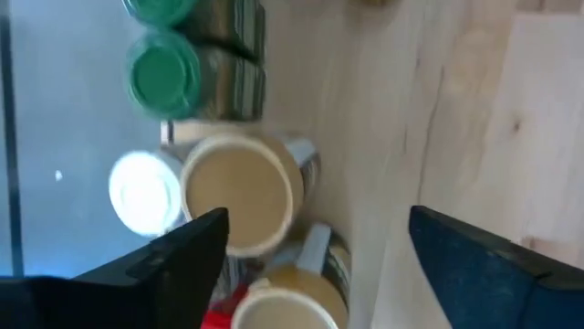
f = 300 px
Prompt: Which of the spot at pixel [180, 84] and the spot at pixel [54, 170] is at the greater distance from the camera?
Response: The farther one is the spot at pixel [54, 170].

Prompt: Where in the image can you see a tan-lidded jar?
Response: [242, 194]

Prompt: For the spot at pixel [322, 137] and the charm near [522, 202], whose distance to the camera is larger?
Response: I'd need a view that shows the charm, and this one doesn't.

